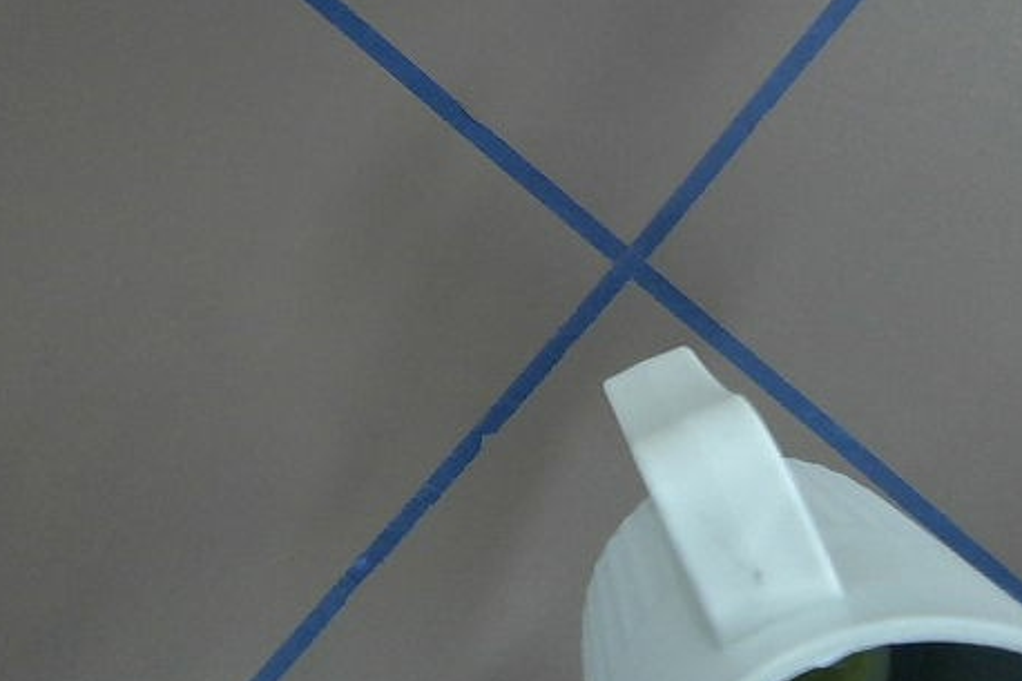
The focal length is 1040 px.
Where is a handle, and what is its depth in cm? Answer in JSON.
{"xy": [715, 472], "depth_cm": 15.2}
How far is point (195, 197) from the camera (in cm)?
45.3
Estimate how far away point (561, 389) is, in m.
0.469
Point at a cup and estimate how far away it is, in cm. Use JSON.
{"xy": [759, 570], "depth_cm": 14.5}
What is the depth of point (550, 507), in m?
0.476
